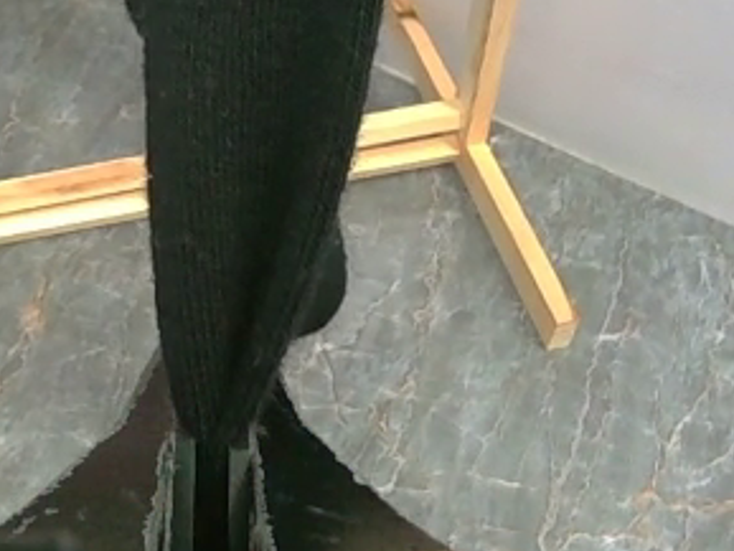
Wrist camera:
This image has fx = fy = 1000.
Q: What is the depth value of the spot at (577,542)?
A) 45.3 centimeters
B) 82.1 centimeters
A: A
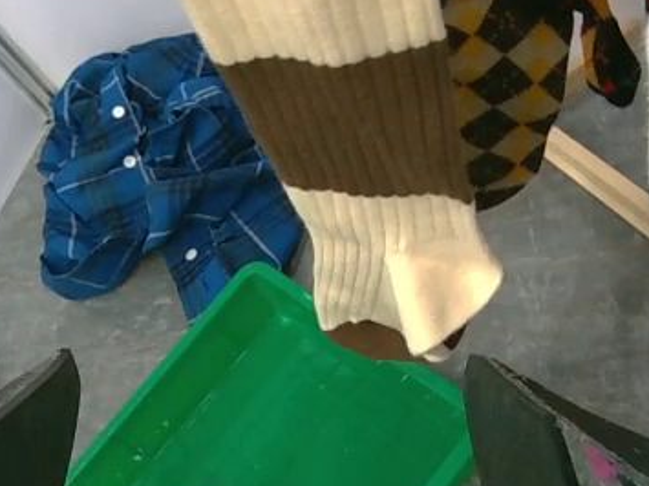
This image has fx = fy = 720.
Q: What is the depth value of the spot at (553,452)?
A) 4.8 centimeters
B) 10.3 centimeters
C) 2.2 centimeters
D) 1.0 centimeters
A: B
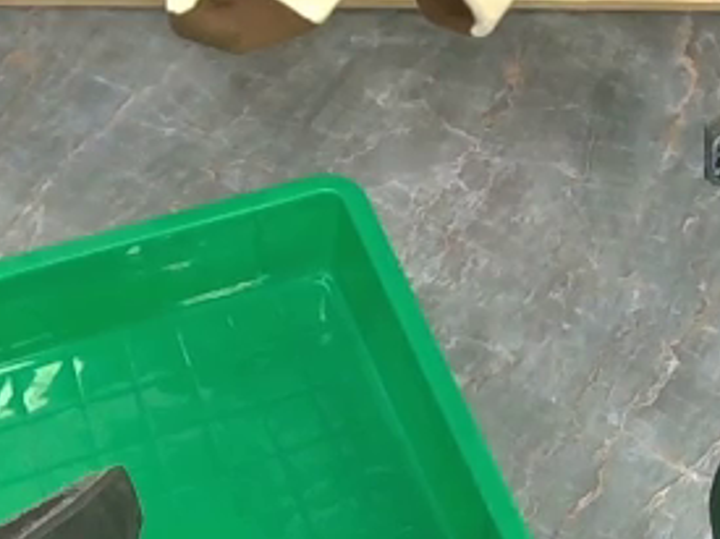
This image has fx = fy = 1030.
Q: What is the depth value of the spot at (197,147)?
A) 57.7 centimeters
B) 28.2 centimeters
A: A
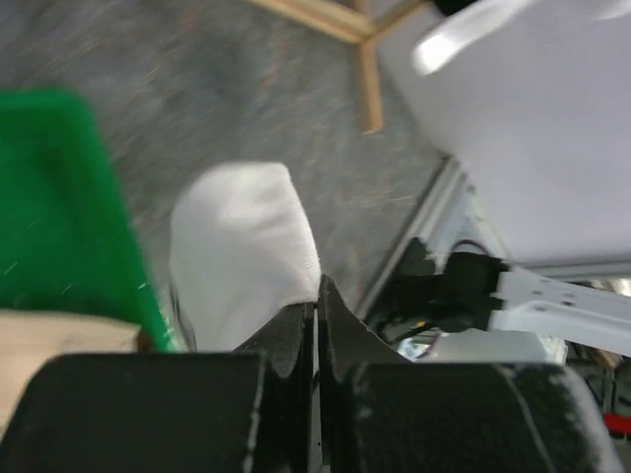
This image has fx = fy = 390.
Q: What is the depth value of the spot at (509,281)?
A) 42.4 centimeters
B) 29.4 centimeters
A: A
